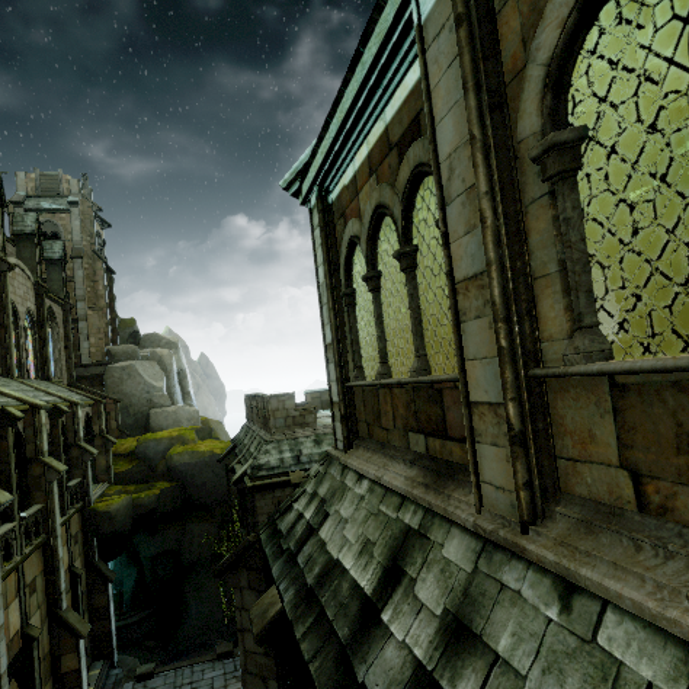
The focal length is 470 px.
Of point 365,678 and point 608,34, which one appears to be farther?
point 365,678

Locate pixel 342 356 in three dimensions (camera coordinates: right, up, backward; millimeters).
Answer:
(-29, -178, -6537)

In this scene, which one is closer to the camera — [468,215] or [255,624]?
[468,215]

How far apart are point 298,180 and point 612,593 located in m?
6.60

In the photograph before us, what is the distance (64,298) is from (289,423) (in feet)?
81.6

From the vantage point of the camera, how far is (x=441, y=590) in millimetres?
3188

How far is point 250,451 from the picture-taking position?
79.8ft

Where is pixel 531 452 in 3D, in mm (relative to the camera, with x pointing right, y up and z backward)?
(1151, -669, -2858)

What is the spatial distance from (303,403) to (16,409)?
68.4 ft

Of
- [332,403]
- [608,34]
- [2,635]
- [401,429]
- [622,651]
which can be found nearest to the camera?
[622,651]

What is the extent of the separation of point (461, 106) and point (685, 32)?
7482 mm

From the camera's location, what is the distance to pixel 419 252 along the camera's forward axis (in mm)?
4431

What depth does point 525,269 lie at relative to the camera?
288 centimetres

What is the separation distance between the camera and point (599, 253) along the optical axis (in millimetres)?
2593

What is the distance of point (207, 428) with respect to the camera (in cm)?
3602

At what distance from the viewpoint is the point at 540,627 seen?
2380 mm

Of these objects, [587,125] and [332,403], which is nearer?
[587,125]

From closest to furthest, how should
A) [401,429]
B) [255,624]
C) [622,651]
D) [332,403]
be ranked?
[622,651]
[401,429]
[255,624]
[332,403]

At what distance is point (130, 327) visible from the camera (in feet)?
160

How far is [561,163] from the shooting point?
100 inches

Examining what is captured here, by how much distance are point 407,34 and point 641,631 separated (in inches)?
169

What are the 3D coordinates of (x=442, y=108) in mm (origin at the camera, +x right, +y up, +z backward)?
(705, 1693, -3368)

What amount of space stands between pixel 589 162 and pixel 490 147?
64 cm
